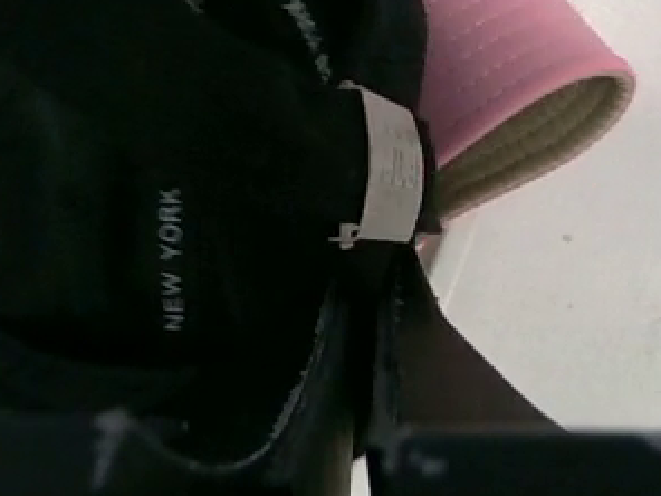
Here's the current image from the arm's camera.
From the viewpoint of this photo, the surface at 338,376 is 3.7 inches away.
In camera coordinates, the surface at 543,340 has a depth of 14.0 inches.
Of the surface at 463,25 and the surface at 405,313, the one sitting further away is the surface at 463,25.
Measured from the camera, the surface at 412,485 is 1.3 inches away.
